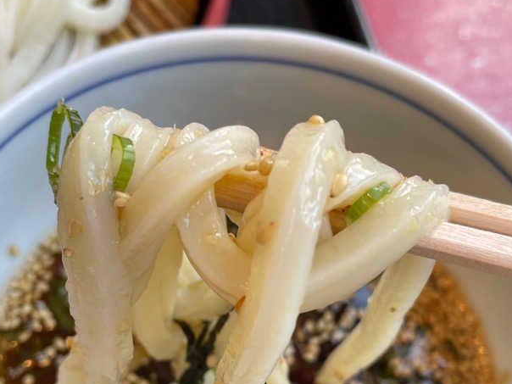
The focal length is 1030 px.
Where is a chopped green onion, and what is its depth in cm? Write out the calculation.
Position in the image: (56, 139)
Edge pixels: (54, 200), (65, 104)
Size in pixels = √((65 − 54)² + (200 − 104)²) = 97 px
True size ≈ 1.4 cm
Depth = focal length × true size / size in pixels = 1030 × 1.4 / 97 = 14.9 cm
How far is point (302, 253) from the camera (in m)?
0.138
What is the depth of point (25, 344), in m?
0.208
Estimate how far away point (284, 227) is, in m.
0.137
